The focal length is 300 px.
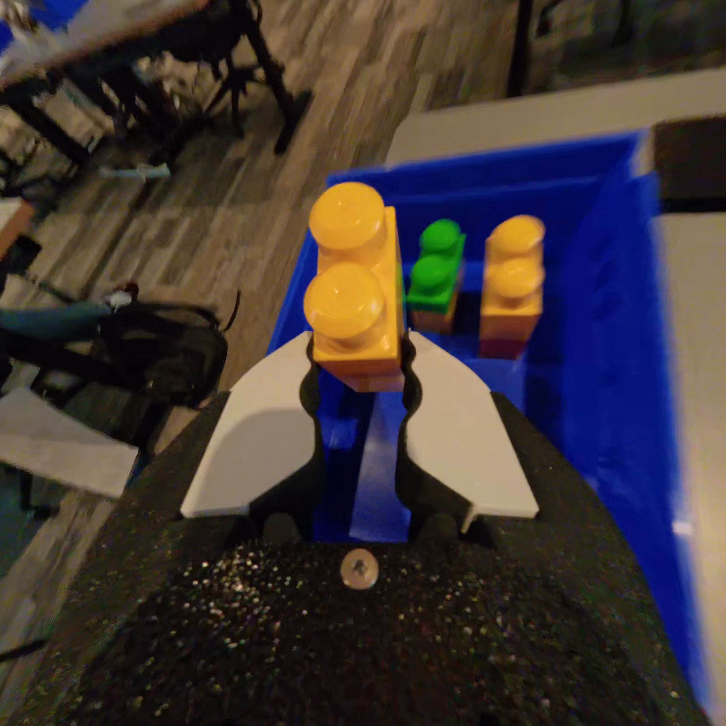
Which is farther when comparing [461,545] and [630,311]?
[630,311]

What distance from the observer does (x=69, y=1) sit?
1753mm

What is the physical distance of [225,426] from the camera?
8.1 cm

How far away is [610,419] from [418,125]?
416 mm

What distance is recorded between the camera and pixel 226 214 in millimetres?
1815

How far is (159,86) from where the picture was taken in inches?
89.39

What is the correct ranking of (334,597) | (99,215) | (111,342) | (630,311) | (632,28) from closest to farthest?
1. (334,597)
2. (630,311)
3. (111,342)
4. (632,28)
5. (99,215)

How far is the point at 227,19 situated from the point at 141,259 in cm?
138.9

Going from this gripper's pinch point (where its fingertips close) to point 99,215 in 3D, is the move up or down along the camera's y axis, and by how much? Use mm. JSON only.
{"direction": "up", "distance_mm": 1107}

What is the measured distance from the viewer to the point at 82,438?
3.638 feet

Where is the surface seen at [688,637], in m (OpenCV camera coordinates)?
(0.115, 0.097, 0.108)

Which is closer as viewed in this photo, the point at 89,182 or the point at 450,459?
the point at 450,459

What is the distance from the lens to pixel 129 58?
5.241ft

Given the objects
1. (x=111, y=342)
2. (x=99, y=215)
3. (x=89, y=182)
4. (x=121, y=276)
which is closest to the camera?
(x=111, y=342)

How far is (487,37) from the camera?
1.696m

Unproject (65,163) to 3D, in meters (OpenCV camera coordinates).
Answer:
(-2.785, -1.874, 2.856)

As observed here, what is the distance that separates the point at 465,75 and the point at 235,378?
1.985m

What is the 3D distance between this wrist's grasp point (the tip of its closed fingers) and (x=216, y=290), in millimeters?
1677

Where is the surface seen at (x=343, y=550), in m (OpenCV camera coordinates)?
(-0.003, 0.032, 0.052)

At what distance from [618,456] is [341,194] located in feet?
0.602

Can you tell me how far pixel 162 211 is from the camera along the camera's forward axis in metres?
2.058

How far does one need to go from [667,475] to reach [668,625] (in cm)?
5.5

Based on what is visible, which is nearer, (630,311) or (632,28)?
(630,311)

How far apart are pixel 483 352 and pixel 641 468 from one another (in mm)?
128

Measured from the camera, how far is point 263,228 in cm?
166.0

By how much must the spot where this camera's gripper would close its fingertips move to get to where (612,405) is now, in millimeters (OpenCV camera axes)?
(138, 33, 25)

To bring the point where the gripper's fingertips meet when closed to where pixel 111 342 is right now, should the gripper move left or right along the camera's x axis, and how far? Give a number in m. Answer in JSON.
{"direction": "left", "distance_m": 0.960}
